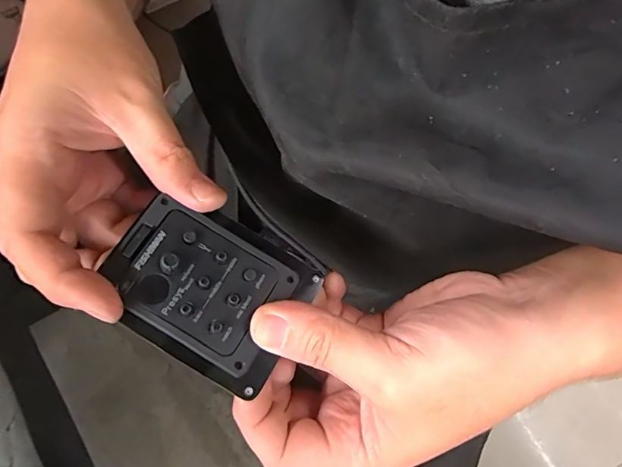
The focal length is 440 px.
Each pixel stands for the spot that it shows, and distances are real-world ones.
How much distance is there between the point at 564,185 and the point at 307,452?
16.2 cm

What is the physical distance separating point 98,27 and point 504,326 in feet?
0.747

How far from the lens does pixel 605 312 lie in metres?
0.196

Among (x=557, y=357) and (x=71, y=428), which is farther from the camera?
(x=71, y=428)

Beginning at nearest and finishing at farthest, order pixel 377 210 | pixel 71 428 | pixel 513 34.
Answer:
pixel 513 34, pixel 377 210, pixel 71 428

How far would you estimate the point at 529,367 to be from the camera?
7.13 inches

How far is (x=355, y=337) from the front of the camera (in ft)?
0.611

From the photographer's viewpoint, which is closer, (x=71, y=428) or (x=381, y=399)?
(x=381, y=399)

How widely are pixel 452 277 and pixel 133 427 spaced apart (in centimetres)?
94.7

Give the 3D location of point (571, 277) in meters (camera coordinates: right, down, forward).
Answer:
(0.128, 0.022, 0.214)

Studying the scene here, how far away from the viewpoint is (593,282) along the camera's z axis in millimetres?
212

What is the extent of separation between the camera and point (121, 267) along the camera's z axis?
0.646 ft

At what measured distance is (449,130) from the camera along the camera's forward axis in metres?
0.209

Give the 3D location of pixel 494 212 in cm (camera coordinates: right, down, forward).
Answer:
(8.3, -0.9, 19.7)

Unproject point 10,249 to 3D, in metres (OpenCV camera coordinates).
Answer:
(-0.120, 0.006, 0.174)

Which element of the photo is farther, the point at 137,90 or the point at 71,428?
the point at 71,428

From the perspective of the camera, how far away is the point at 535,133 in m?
0.190

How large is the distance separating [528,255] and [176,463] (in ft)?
3.023

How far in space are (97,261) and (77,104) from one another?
74 millimetres

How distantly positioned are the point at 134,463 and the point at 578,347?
99.4 cm

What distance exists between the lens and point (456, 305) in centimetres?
19.2

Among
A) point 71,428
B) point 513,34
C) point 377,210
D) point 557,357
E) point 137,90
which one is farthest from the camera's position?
point 71,428

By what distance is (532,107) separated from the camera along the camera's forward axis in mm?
190
